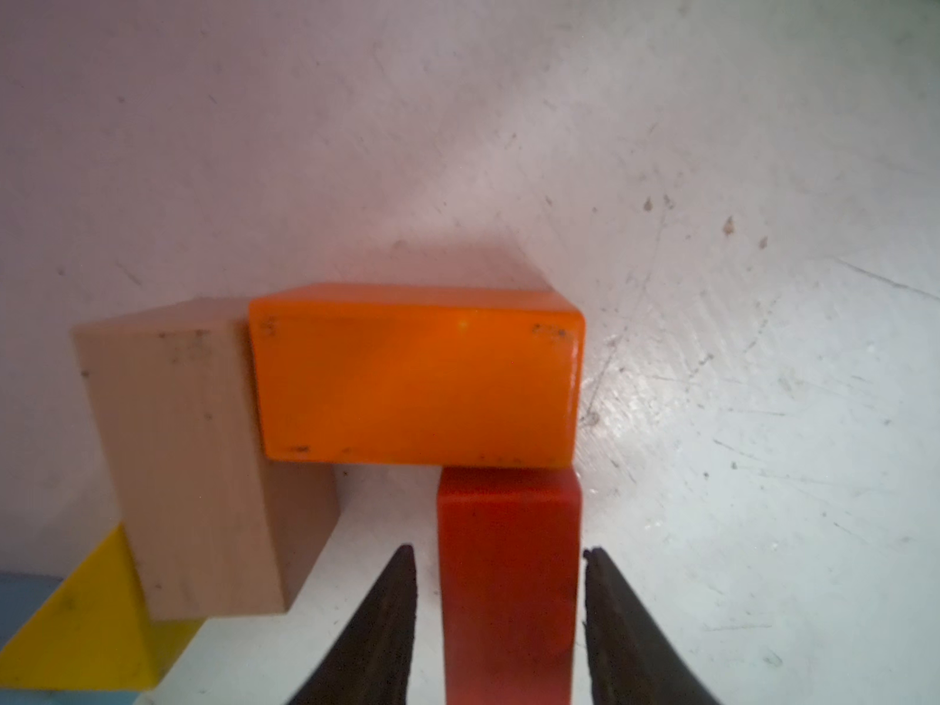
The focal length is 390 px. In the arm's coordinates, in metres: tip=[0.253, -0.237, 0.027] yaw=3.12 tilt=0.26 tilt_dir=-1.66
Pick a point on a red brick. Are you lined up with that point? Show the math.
Red brick: pixel (507, 585)
Going straight down, the gripper lands at: (497, 569)
Offset right in the picture ≈ 0.002 m
Offset up in the picture ≈ 0.009 m, ignoring height (the point only appears below the landing spot because of the viewpoint)
Picture right, in the arm's axes = (cos(yaw), sin(yaw)) = (cos(3.12), sin(3.12)) = (-1.000, 0.022)
Picture up, in the arm's axes = (-sin(yaw), cos(yaw)) = (-0.022, -1.000)
Move = offset right × picture right + offset up × picture up = 0.002 × (-1.000, 0.022) + 0.009 × (-0.022, -1.000) = (-0.002, -0.009) m
Target = tip + move = (0.253, -0.237) + (-0.002, -0.009) = (0.251, -0.246) m
Distance to move = √((-0.002)² + (-0.009)²) = 0.009 m
Lined up (within 0.02 m)? 0.009 < 0.02, so yes
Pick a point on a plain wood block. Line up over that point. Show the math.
Plain wood block: pixel (186, 440)
Going straight down, the gripper lands at: (497, 569)
Offset right in the picture ≈ -0.059 m
Offset up in the picture ≈ 0.038 m
Picture right, in the arm's axes = (cos(yaw), sin(yaw)) = (cos(3.12), sin(3.12)) = (-1.000, 0.022)
Picture up, in the arm's axes = (-sin(yaw), cos(yaw)) = (-0.022, -1.000)
Move = offset right × picture right + offset up × picture up = -0.059 × (-1.000, 0.022) + 0.038 × (-0.022, -1.000) = (0.058, -0.039) m
Target = tip + move = (0.253, -0.237) + (0.058, -0.039) = (0.311, -0.276) m
Distance to move = √(0.058² + (-0.039)²) = 0.070 m
Lined up already (within 0.02 m)? 0.070 ≥ 0.02, so no
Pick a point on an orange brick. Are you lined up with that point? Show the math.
Orange brick: pixel (416, 378)
Going straight down, the gripper lands at: (497, 569)
Offset right in the picture ≈ -0.014 m
Offset up in the picture ≈ 0.049 m
Picture right, in the arm's axes = (cos(yaw), sin(yaw)) = (cos(3.12), sin(3.12)) = (-1.000, 0.022)
Picture up, in the arm's axes = (-sin(yaw), cos(yaw)) = (-0.022, -1.000)
Move = offset right × picture right + offset up × picture up = -0.014 × (-1.000, 0.022) + 0.049 × (-0.022, -1.000) = (0.013, -0.049) m
Target = tip + move = (0.253, -0.237) + (0.013, -0.049) = (0.266, -0.286) m
Distance to move = √(0.013² + (-0.049)²) = 0.051 m
Lined up (within 0.02 m)? 0.051 ≥ 0.02, so no
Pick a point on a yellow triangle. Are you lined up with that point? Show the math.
Yellow triangle: pixel (89, 622)
Going straight down, the gripper lands at: (497, 569)
Offset right in the picture ≈ -0.087 m
Offset up in the picture ≈ -0.002 m
Picture right, in the arm's axes = (cos(yaw), sin(yaw)) = (cos(3.12), sin(3.12)) = (-1.000, 0.022)
Picture up, in the arm's axes = (-sin(yaw), cos(yaw)) = (-0.022, -1.000)
Move = offset right × picture right + offset up × picture up = -0.087 × (-1.000, 0.022) + (-0.002) × (-0.022, -1.000) = (0.087, 0.000) m
Target = tip + move = (0.253, -0.237) + (0.087, 0.000) = (0.340, -0.237) m
Distance to move = √(0.087² + 0.000²) = 0.087 m
Lined up (within 0.02 m)? 0.087 ≥ 0.02, so no
